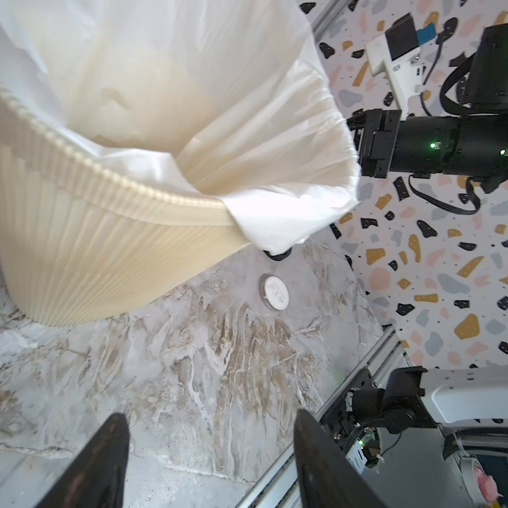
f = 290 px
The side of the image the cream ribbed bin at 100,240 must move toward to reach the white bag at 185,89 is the right.
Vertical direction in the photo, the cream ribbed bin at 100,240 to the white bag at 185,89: up.
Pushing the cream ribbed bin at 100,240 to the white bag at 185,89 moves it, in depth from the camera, farther
